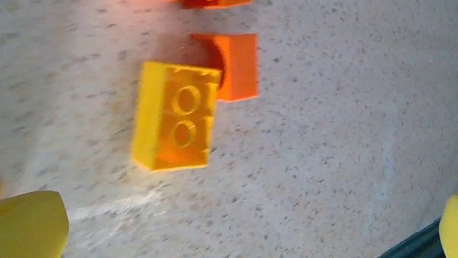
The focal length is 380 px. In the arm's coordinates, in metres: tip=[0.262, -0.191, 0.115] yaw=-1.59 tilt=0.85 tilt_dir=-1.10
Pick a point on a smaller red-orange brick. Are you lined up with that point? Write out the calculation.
Smaller red-orange brick: pixel (232, 66)
Where the gripper would land if lowered straight down: (85, 132)
Offset right in the image ≈ 0.058 m
Offset up in the image ≈ 0.027 m
Image right, in the arm's axes = (cos(yaw), sin(yaw)) = (cos(-1.59), sin(-1.59)) = (-0.019, -1.000)
Image up, in the arm's axes = (-sin(yaw), cos(yaw)) = (1.000, -0.019)
Move = offset right · image right + offset up · image up = 0.058 · (-0.019, -1.000) + 0.027 · (1.000, -0.019) = (0.026, -0.059) m
Target = tip + move = (0.262, -0.191) + (0.026, -0.059) = (0.288, -0.250) m
Length of the move = √(0.026² + (-0.059)²) = 0.064 m
Lined up (within 0.02 m)? 0.064 ≥ 0.02, so no
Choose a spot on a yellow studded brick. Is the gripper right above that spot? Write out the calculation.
Yellow studded brick: pixel (176, 115)
Where the gripper would land if lowered straight down: (85, 132)
Offset right in the image ≈ 0.033 m
Offset up in the image ≈ 0.007 m
Image right, in the arm's axes = (cos(yaw), sin(yaw)) = (cos(-1.59), sin(-1.59)) = (-0.019, -1.000)
Image up, in the arm's axes = (-sin(yaw), cos(yaw)) = (1.000, -0.019)
Move = offset right · image right + offset up · image up = 0.033 · (-0.019, -1.000) + 0.007 · (1.000, -0.019) = (0.006, -0.033) m
Target = tip + move = (0.262, -0.191) + (0.006, -0.033) = (0.268, -0.224) m
Length of the move = √(0.006² + (-0.033)²) = 0.034 m
Lined up (within 0.02 m)? 0.034 ≥ 0.02, so no
